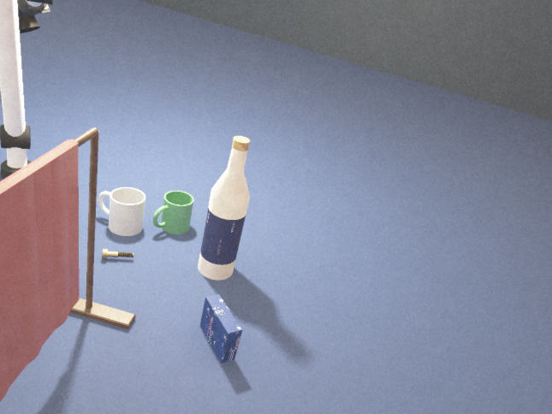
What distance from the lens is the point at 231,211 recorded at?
0.871 m

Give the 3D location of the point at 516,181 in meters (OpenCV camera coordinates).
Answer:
(0.978, -0.103, 1.915)

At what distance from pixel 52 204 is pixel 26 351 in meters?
0.196

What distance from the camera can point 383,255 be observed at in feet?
3.894

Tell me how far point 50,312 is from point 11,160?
1.981ft

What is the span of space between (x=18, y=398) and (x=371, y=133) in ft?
5.626

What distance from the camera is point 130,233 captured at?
100.8cm

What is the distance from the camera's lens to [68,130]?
4.582ft

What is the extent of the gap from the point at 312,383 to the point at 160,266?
38.7 centimetres

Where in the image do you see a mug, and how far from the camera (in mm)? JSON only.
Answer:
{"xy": [124, 214], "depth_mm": 979}

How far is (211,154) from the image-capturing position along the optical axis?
58.29 inches

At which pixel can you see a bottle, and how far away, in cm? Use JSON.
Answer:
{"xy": [226, 216], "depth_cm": 87.6}

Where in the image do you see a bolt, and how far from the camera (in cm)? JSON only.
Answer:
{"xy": [115, 254], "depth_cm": 92.3}

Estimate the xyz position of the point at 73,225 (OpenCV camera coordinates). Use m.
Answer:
(-0.279, 0.025, 0.623)

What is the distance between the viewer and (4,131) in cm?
102.8

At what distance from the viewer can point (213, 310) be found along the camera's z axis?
30.47 inches

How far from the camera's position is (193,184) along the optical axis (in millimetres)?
1282
